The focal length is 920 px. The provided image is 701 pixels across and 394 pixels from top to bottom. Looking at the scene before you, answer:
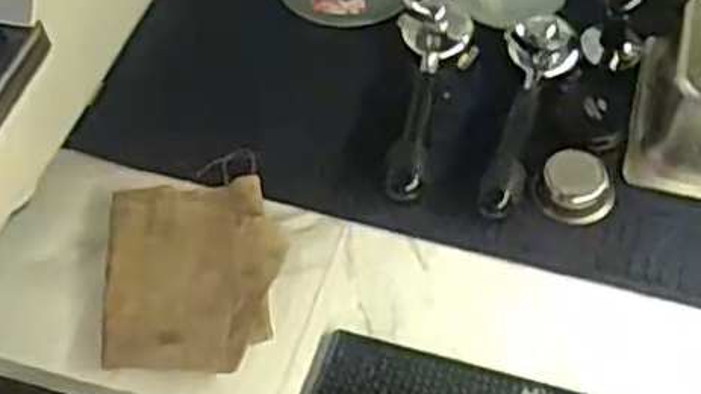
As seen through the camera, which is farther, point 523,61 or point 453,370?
point 523,61

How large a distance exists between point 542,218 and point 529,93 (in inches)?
4.65

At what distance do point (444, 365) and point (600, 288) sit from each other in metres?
0.139

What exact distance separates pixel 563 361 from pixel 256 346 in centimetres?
23.0

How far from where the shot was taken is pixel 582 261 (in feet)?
2.355

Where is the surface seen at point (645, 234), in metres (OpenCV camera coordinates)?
(0.239, 0.030, 0.727)

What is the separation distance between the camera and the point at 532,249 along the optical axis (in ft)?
2.408

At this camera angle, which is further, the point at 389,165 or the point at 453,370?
the point at 389,165

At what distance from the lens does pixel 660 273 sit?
0.707 metres

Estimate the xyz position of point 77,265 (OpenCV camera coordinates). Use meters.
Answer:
(-0.212, 0.055, 0.752)

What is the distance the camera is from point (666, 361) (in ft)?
2.173

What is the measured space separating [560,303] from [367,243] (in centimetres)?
16.1

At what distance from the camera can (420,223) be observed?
750mm

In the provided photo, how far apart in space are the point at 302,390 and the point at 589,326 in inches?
8.72

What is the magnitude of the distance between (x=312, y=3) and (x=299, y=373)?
367 millimetres

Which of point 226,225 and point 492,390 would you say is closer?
point 492,390

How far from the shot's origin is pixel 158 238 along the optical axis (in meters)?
0.747

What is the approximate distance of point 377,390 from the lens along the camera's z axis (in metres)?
0.677

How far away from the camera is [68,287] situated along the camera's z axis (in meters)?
0.743

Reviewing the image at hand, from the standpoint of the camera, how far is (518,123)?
75.0cm

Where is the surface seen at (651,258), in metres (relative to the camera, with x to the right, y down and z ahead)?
(0.240, 0.049, 0.713)
